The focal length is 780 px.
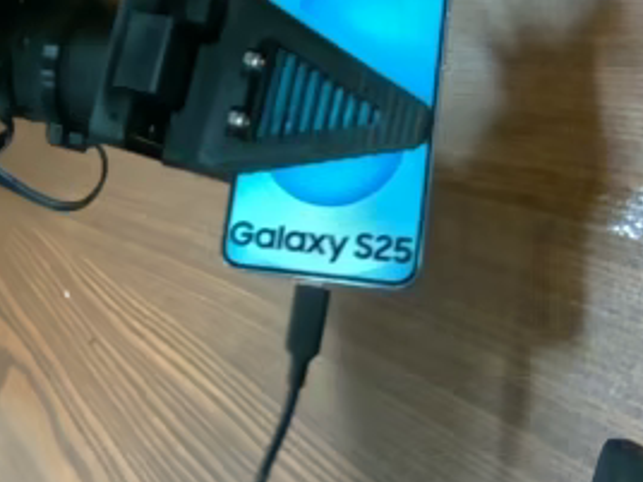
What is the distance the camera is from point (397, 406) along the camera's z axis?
320 millimetres

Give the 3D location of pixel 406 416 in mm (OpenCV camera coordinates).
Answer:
(32, 68, 317)

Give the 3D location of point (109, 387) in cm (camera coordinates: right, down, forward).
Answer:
(-13.7, 9.4, 49.4)

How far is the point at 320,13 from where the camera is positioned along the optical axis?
0.939 ft

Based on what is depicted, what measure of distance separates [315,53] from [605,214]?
0.111m

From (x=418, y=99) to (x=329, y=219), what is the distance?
50mm

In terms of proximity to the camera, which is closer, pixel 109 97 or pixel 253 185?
pixel 109 97

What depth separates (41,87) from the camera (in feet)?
0.906

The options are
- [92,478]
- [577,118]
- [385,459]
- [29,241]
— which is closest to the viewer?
[577,118]

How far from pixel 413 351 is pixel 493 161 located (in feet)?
0.265

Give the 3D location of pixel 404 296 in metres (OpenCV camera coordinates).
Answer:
(0.033, 0.022, 0.331)

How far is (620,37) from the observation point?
28.6cm

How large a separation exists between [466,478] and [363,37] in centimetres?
16.1

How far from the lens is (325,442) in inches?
13.58

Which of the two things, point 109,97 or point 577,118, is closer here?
point 109,97

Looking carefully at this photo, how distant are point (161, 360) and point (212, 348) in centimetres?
5.0

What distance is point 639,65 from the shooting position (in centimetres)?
27.8

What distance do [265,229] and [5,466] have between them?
0.422 metres

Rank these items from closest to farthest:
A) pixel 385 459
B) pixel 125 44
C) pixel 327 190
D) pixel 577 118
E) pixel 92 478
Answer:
pixel 125 44, pixel 327 190, pixel 577 118, pixel 385 459, pixel 92 478

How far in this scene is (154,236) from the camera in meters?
0.496

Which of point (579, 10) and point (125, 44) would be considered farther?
point (579, 10)

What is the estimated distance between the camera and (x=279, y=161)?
267mm

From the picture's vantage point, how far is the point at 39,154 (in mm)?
692
